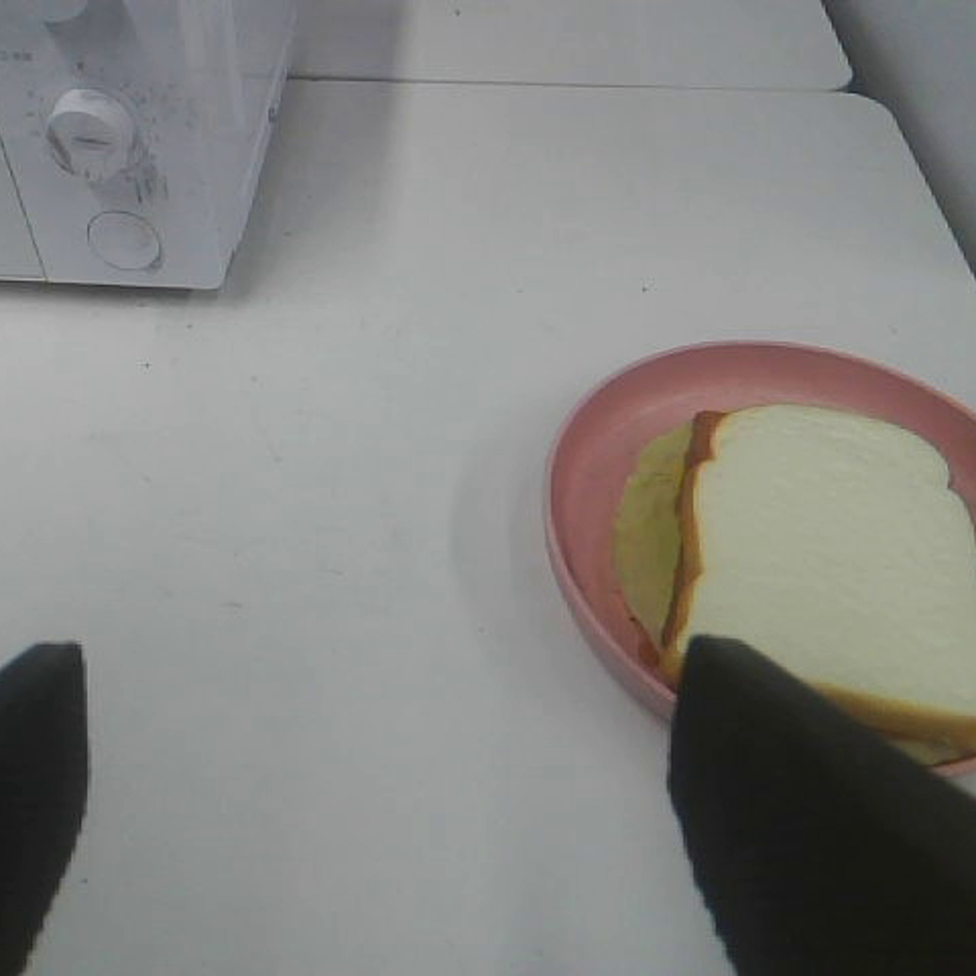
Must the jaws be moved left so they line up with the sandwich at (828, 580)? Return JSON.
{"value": false}
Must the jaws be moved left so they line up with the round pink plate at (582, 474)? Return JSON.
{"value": false}
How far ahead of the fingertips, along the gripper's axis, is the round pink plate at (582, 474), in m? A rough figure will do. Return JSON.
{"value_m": 0.30}
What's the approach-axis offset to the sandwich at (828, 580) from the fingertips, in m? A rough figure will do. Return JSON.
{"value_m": 0.22}
